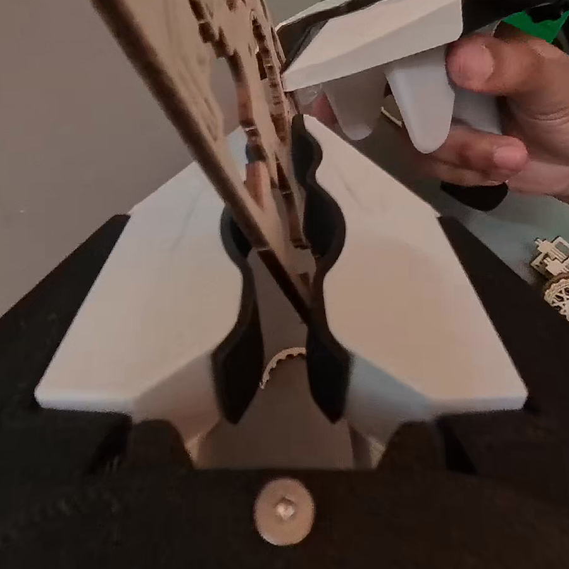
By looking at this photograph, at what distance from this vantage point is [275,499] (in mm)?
58

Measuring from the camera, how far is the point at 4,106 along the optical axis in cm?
19.2

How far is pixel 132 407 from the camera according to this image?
0.069 m

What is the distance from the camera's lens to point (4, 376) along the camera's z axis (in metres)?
0.072

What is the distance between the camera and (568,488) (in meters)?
0.062

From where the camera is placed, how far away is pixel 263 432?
0.596 feet

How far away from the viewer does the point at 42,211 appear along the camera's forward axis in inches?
7.06
